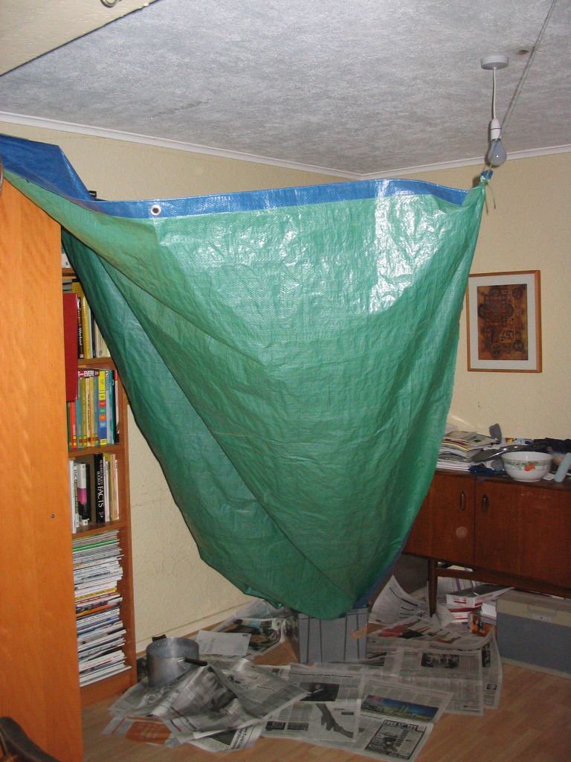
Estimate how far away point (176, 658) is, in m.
2.752
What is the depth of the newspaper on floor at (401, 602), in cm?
338.1
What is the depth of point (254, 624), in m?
3.246
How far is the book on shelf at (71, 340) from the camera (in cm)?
241.6
